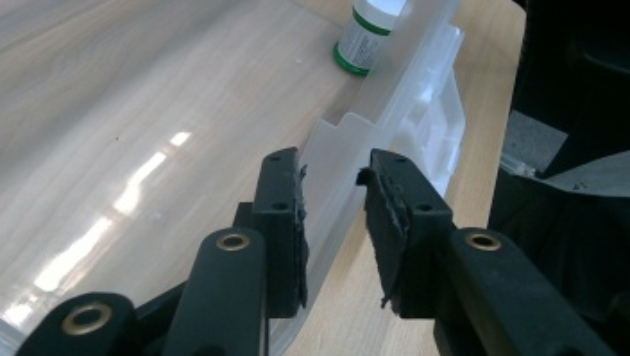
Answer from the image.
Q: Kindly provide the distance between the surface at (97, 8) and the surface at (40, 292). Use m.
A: 0.201 metres
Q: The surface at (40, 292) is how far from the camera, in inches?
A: 6.2 inches
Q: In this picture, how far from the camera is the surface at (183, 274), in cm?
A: 17.9 centimetres
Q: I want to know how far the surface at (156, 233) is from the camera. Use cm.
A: 18.8 centimetres
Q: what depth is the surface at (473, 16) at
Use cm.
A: 42.6 centimetres
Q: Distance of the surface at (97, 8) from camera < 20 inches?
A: Yep
